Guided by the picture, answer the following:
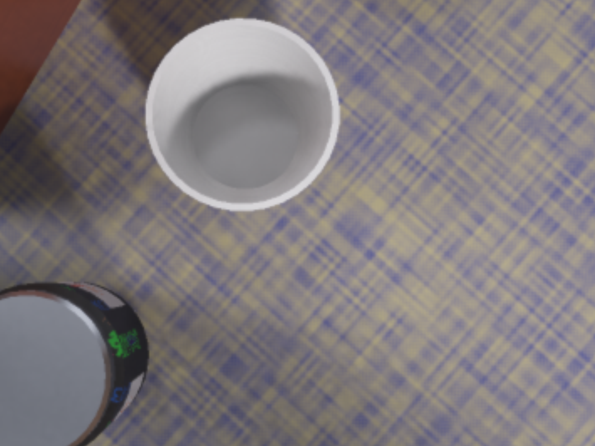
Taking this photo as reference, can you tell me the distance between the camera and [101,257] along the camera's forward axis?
545 mm

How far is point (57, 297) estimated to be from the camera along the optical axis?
42.4cm

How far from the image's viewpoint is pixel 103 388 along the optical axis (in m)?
0.421

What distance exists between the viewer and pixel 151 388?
54.2 cm
